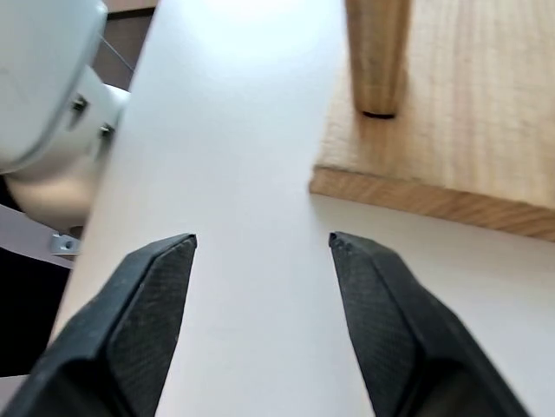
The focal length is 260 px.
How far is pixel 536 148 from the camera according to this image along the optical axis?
106 mm

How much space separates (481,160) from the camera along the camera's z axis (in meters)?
0.108

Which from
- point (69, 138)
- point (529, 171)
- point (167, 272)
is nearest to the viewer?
point (167, 272)

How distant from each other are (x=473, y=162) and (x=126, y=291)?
0.131m

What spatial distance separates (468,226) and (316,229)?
72mm

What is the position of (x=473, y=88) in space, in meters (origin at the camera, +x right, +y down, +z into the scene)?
(0.093, -0.062, 0.121)

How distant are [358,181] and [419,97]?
0.161 ft

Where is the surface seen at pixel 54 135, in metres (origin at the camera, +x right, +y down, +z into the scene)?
(-0.116, -0.047, 0.139)

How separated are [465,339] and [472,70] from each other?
13.1 centimetres

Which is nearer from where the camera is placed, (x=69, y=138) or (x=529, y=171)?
(x=529, y=171)

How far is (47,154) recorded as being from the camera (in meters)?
0.154

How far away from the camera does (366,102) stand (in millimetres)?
119

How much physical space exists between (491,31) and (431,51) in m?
0.034

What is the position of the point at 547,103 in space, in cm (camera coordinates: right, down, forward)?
(12.0, -5.2, 11.2)

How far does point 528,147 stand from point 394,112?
0.180 feet

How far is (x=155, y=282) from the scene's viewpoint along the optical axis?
0.221 ft

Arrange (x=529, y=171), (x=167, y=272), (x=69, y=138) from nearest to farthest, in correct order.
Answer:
(x=167, y=272)
(x=529, y=171)
(x=69, y=138)

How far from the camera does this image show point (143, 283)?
0.203ft

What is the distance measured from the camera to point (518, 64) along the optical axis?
122 millimetres

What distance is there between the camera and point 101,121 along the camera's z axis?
6.87 inches

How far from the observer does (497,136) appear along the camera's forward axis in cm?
11.1

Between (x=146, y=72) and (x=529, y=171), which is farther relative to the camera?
(x=146, y=72)

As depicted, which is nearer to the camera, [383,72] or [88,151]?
[383,72]
